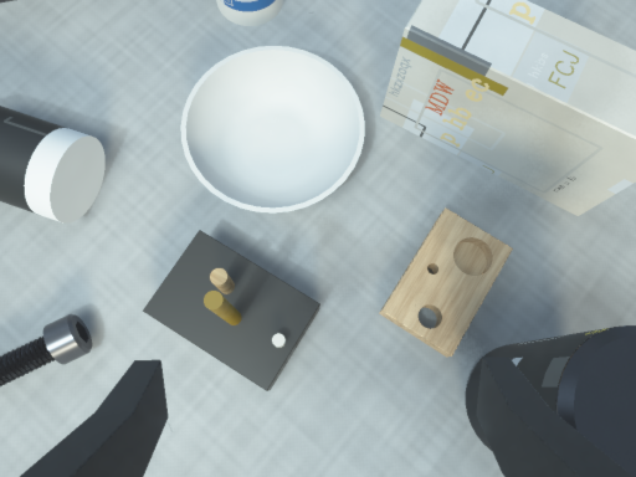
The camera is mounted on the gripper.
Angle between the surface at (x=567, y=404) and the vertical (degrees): 46
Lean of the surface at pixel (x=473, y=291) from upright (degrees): 90
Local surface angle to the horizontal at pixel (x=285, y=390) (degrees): 0
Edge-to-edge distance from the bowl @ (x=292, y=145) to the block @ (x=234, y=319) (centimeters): 2
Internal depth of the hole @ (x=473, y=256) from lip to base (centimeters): 1
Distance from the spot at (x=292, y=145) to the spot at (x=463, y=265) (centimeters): 13
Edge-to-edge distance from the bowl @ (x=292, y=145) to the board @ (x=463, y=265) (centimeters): 6
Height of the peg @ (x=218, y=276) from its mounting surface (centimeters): 3
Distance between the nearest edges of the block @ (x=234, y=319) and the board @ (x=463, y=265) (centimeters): 4
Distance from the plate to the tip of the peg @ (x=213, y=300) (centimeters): 7
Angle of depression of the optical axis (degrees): 75
